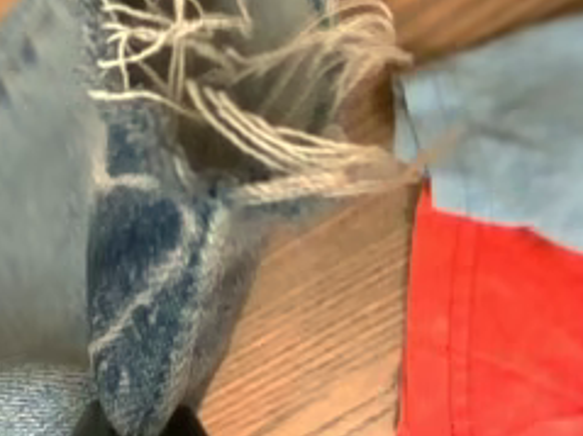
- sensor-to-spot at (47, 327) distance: 26 cm.
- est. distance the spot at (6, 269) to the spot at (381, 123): 13 cm.
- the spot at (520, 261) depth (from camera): 25 cm.
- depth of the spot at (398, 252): 25 cm.
